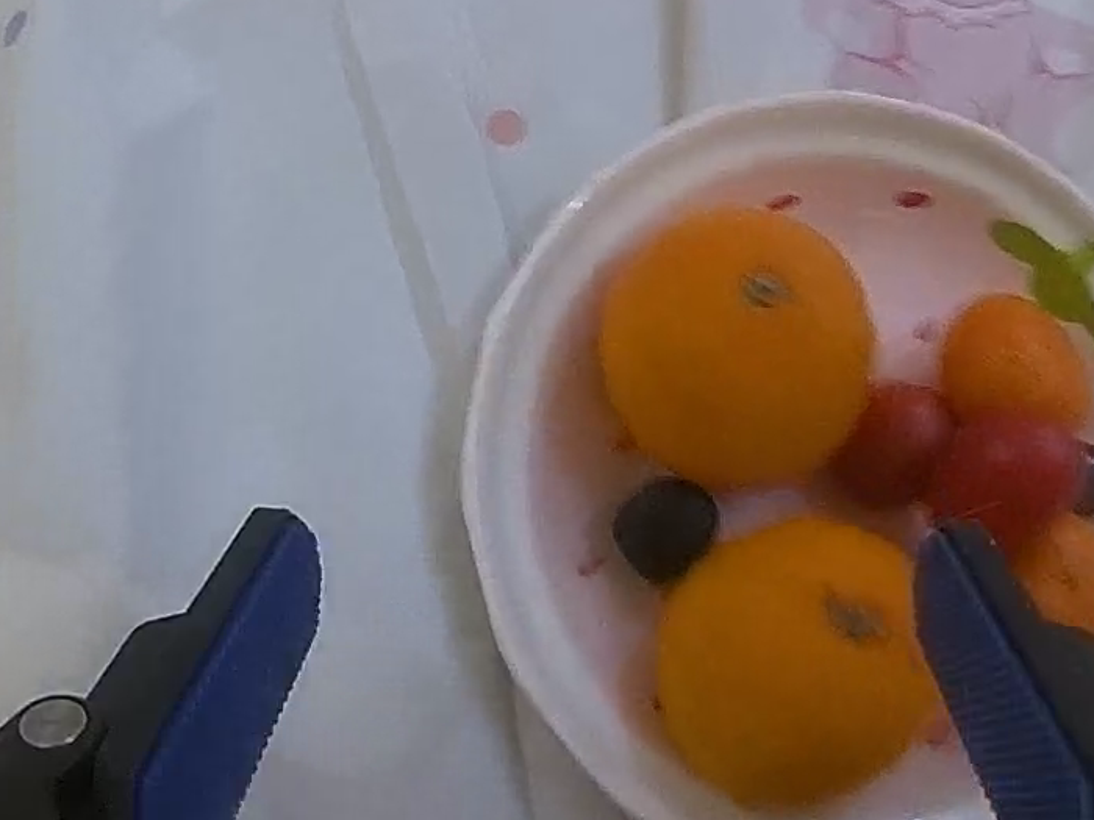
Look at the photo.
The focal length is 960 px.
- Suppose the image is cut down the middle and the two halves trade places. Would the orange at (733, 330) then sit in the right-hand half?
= no
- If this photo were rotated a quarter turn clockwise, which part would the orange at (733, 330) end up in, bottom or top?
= bottom
